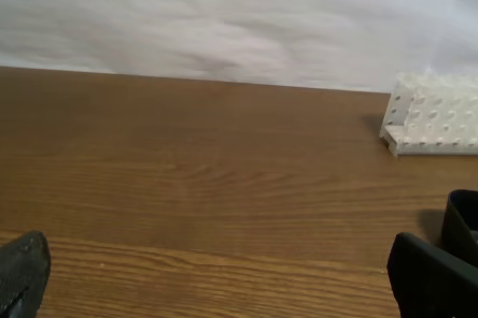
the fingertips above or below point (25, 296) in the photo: Above.
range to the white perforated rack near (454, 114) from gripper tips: 17 inches.
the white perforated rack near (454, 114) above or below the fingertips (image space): Above.
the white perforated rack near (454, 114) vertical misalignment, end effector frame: Down by 4 inches.
